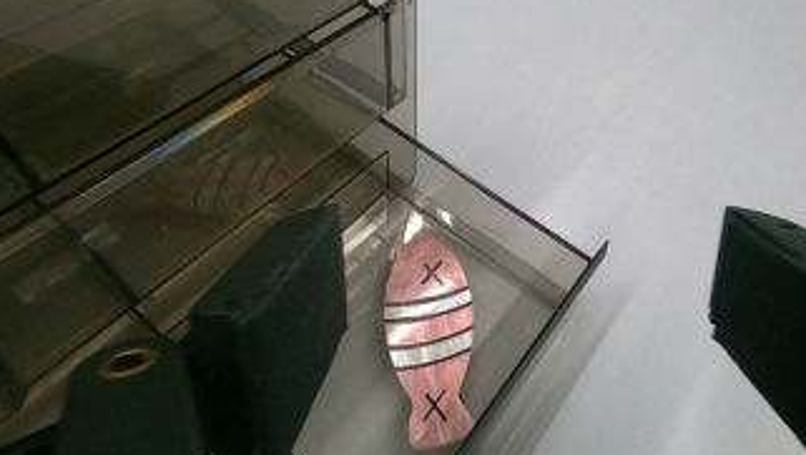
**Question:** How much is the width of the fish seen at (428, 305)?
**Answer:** 0.021 m

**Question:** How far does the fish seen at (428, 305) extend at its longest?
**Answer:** 0.057 m

